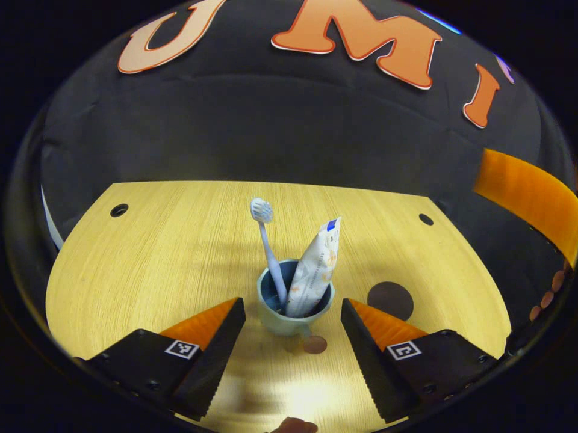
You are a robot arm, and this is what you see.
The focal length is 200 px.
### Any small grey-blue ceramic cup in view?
Yes

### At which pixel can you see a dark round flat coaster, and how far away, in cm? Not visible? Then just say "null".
(389,300), 26.9 cm

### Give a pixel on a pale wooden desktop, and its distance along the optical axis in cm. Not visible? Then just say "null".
(168,252), 29.3 cm

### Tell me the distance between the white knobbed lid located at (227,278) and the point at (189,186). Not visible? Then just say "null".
null

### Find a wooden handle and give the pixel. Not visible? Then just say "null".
null

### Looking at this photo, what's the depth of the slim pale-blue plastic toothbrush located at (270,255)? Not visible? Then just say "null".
I'd estimate 18.2 cm.

